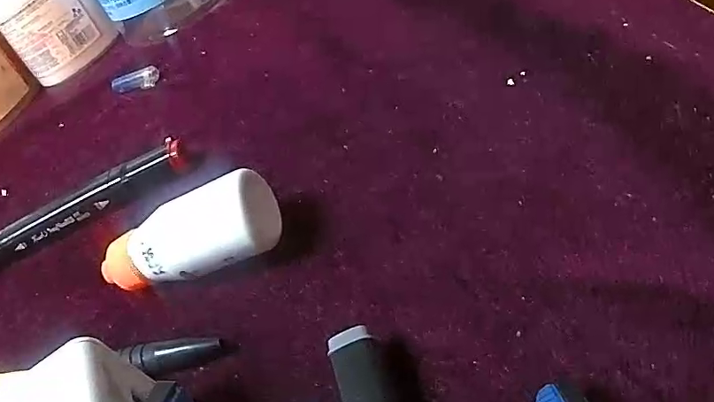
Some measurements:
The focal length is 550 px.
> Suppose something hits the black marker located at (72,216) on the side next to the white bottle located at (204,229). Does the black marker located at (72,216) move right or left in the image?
Left.
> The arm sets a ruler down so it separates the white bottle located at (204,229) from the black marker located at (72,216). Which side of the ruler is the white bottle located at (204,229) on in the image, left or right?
Right.
